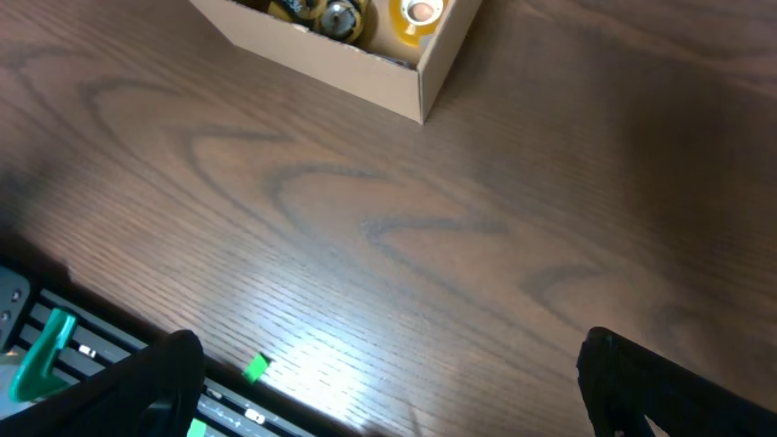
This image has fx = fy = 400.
- Lining up with the box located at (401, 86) — what's the left/right and up/down move for the gripper? Reply in plain English.
- You'd go 10 mm to the right and 40 mm up.
- depth from camera for the box
Reply in plain English.
- The camera is 269 mm from the box.
